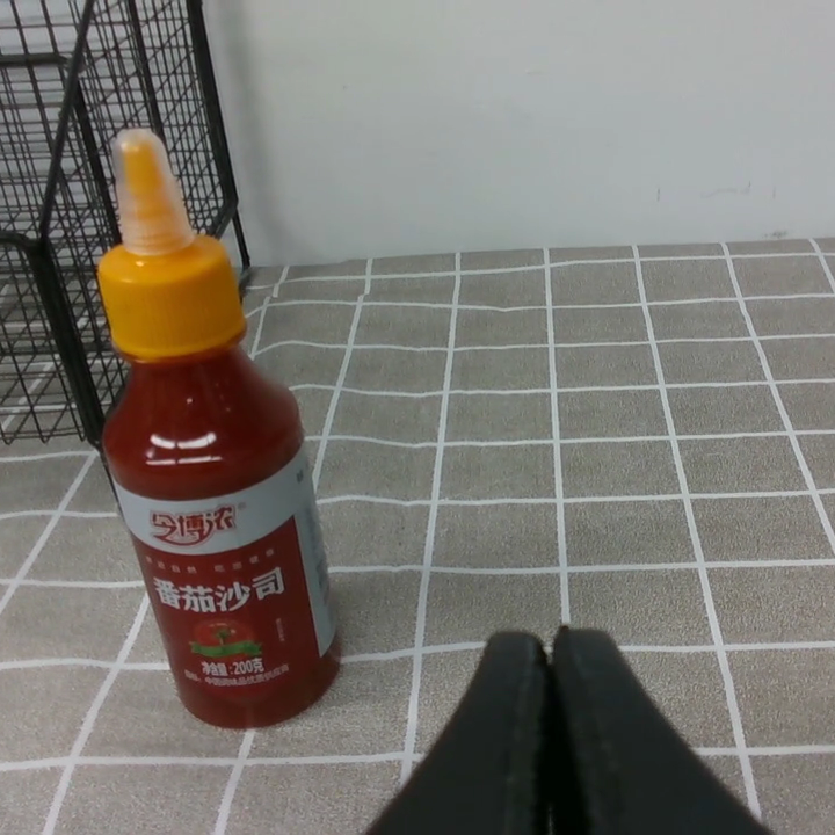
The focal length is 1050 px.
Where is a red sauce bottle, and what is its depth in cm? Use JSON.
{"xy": [201, 438], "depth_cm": 27.3}
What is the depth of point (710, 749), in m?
0.31
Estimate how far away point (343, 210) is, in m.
0.58
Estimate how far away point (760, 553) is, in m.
0.38
